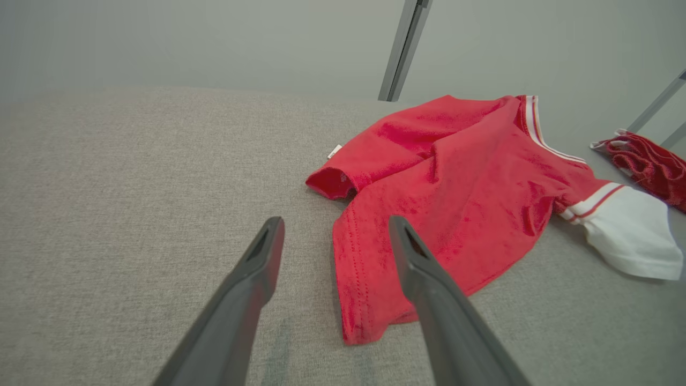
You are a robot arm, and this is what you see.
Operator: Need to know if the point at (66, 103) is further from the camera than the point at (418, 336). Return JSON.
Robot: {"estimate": true}
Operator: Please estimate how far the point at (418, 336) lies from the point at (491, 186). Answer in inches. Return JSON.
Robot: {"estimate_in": 7.0}
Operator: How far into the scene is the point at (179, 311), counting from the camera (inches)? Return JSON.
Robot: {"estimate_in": 6.2}
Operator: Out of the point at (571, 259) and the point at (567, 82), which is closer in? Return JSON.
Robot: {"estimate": "point at (571, 259)"}
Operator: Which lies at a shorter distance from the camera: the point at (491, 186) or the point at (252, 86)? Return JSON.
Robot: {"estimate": "point at (491, 186)"}
